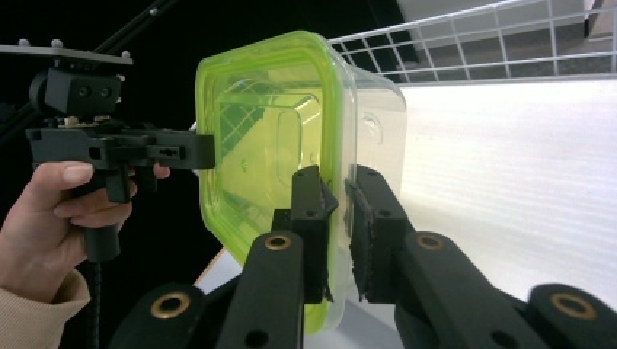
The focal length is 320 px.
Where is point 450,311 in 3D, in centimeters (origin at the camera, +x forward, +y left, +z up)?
(4.8, -2.2, -2.1)

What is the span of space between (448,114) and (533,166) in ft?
0.496

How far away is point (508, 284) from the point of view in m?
0.298

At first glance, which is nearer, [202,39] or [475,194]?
[475,194]

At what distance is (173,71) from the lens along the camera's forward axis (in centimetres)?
102.1

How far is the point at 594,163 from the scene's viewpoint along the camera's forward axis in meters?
0.327

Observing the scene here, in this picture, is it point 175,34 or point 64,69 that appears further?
point 175,34

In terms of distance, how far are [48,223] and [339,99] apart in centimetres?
25.7

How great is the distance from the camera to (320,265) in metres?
0.077

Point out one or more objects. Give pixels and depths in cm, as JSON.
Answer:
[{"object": "container", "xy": [275, 131], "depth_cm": 19.3}]

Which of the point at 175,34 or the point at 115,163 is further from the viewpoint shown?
the point at 175,34

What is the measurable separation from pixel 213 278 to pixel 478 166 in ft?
1.503

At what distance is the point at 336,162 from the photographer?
0.102 meters

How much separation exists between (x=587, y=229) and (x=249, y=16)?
42.25 inches

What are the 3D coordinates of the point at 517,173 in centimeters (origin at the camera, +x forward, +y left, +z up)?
(36.4, -24.2, 0.0)

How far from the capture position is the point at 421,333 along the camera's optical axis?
6.1 centimetres

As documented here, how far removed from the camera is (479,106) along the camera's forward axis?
45.5 centimetres

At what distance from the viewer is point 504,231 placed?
330mm
